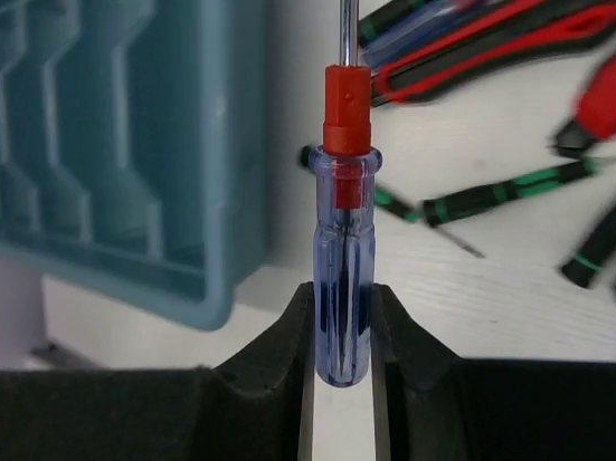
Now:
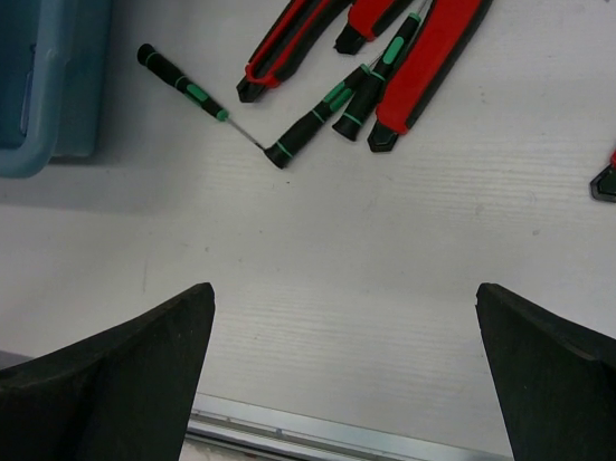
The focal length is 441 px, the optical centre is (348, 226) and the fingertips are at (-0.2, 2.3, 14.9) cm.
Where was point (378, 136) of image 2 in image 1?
out of view
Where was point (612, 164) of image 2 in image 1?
out of view
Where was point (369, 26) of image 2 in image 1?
[605, 124]
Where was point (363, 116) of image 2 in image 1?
[604, 256]
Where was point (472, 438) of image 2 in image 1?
out of view
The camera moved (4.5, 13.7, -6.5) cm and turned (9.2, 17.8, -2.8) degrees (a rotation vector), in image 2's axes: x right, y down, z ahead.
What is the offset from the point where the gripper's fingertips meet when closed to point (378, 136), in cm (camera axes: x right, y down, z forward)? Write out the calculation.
Match in image 1: out of view, so can't triangulate
Depth ≈ 30.7 cm
Right of the camera = (x - centre x) · depth / focal length = (378 - 348) · 30.7 / 441 = 2.1 cm
Down from the camera = (y - centre y) · depth / focal length = (136 - 226) · 30.7 / 441 = -6.3 cm
From the fingertips = (right, down, depth) - fingertips = (2.1, -6.3, 30.7) - (-0.2, 2.3, 14.9) = (2.3, -8.6, 15.8) cm
Between the fingers? no
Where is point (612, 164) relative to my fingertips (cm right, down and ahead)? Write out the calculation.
Match in image 1: out of view, so can't triangulate
Depth ≈ 26.7 cm
Right of the camera = (x - centre x) · depth / focal length = (612 - 348) · 26.7 / 441 = 16.0 cm
Down from the camera = (y - centre y) · depth / focal length = (164 - 226) · 26.7 / 441 = -3.8 cm
From the fingertips = (right, down, depth) - fingertips = (16.0, -3.8, 26.7) - (-0.2, 2.3, 14.9) = (16.2, -6.1, 11.8) cm
Between the fingers? no
